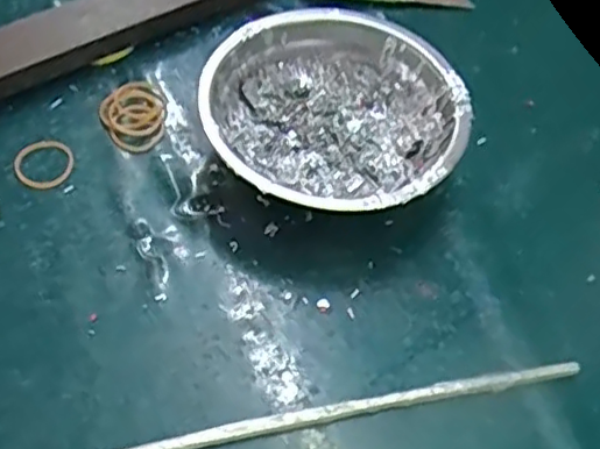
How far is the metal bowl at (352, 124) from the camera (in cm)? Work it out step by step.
Edge pixels: (197, 110), (473, 110)
Actual span ≈ 13.8 cm
Span in pixels = 473 − 197 = 276 px
Focal length ≈ 720 px
Distance = focal length × actual span ÷ span in pixels = 720 × 13.8 ÷ 276 = 36.0 cm
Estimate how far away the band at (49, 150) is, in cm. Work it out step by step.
Edge pixels: (12, 165), (74, 165)
Actual span ≈ 3.2 cm
Span in pixels = 74 − 12 = 62 px
Distance = focal length × actual span ÷ span in pixels = 720 × 3.2 ÷ 62 = 37.2 cm
